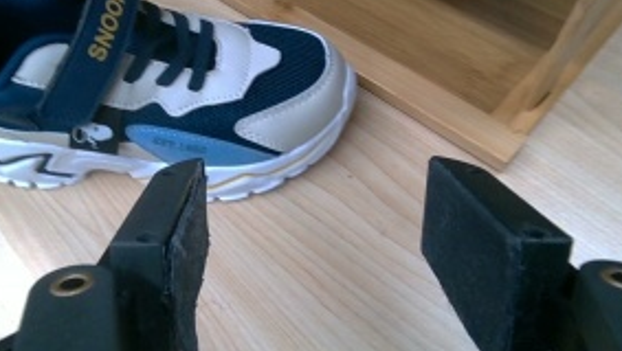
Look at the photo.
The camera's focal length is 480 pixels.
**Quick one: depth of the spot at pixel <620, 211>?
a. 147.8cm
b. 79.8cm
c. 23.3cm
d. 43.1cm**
c

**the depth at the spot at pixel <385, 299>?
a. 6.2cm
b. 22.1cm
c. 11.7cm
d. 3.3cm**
b

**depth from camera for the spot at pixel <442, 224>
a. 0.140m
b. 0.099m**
b

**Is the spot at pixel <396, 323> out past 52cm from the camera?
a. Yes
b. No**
b

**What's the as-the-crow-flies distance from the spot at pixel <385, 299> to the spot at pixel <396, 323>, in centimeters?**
1.1cm

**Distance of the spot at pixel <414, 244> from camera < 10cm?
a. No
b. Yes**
a

